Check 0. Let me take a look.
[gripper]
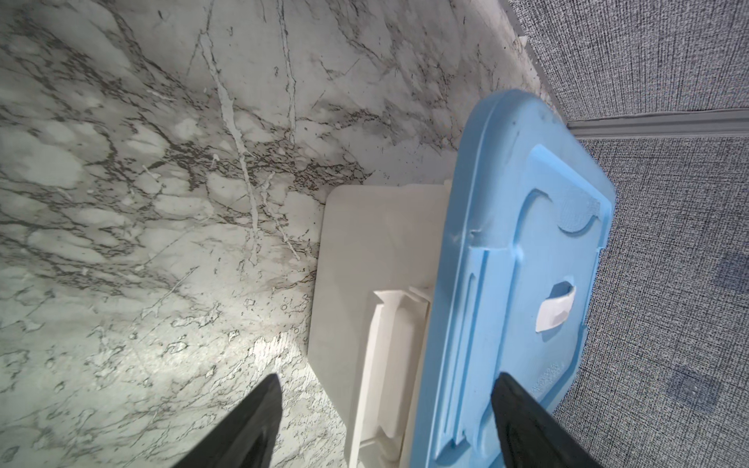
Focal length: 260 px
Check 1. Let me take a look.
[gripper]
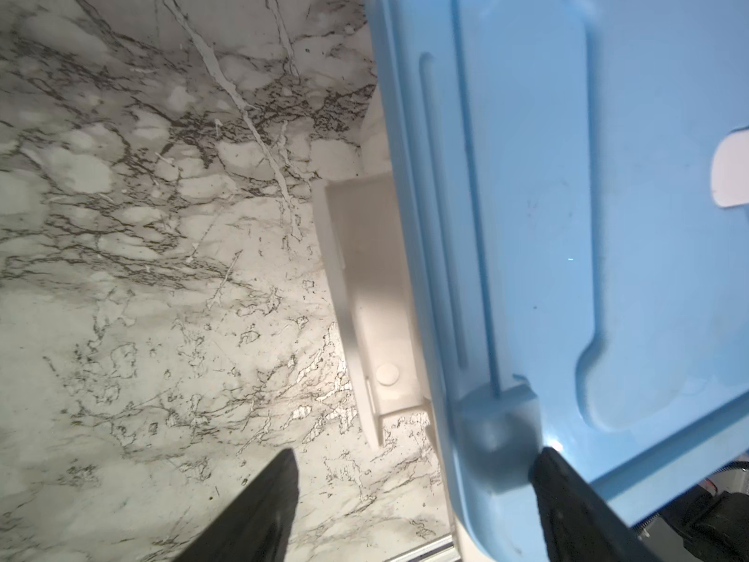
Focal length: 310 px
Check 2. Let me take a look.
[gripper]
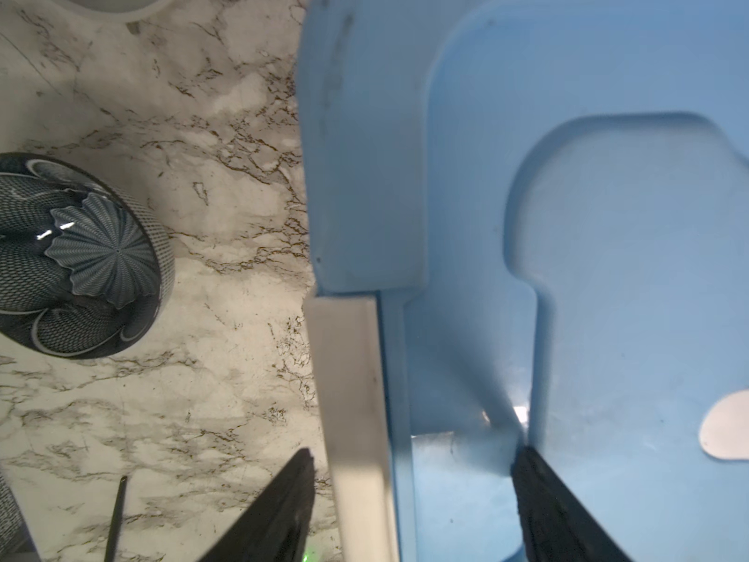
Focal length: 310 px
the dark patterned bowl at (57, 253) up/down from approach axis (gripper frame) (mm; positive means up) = +12
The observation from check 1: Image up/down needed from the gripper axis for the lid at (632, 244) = up
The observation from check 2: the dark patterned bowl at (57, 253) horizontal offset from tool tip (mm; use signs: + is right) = -241
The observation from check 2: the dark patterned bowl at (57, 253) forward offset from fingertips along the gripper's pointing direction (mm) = 143
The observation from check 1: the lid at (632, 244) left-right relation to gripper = right
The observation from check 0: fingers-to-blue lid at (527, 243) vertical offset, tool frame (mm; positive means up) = +21
